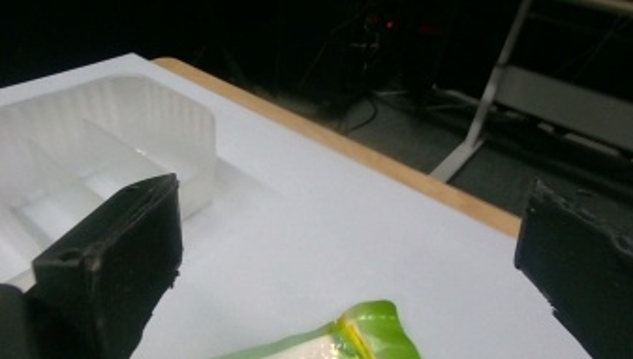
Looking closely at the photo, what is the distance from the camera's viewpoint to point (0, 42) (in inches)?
36.77

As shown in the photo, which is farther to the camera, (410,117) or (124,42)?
(410,117)

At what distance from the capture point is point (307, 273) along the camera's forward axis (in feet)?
1.16

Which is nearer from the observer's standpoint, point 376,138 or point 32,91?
point 32,91

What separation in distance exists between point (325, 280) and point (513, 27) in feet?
4.74

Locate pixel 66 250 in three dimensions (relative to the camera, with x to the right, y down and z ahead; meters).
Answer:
(-0.038, 0.011, 0.061)

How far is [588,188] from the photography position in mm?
1646

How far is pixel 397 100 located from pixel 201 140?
1861 mm

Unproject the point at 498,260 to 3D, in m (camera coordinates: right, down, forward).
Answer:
(0.173, 0.077, 0.391)

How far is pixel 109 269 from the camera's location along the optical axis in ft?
0.21

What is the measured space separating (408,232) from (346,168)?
11.2cm

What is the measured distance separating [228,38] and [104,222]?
5.697 ft

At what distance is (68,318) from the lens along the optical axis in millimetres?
62

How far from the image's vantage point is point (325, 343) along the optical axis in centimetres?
27.4

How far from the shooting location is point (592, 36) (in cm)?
151.3

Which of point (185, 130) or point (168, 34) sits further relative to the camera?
point (168, 34)

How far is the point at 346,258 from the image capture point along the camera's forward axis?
370 mm

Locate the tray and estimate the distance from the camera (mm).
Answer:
(32, 179), 372 mm
